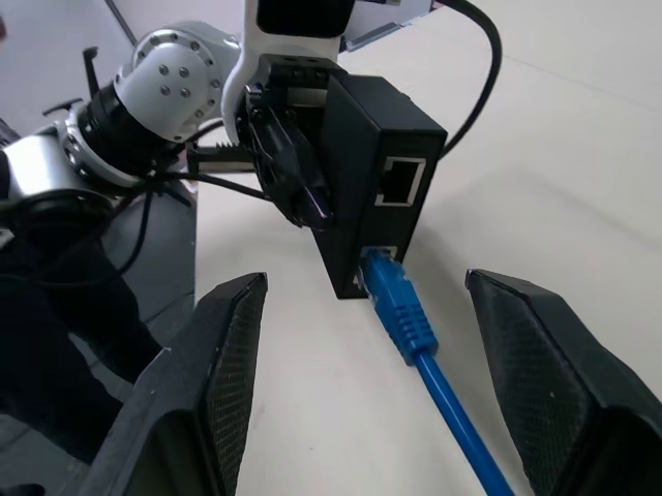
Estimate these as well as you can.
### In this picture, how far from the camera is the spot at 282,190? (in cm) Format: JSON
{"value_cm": 15.0}

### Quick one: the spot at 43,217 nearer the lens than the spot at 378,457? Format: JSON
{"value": false}

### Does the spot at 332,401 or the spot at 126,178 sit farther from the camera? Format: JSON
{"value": "spot at 126,178"}

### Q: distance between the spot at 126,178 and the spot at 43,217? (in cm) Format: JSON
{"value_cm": 5.6}

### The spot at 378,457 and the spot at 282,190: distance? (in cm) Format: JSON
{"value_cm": 13.4}

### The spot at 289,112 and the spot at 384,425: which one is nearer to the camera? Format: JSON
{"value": "spot at 289,112"}

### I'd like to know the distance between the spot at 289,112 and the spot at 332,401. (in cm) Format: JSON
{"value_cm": 15.1}

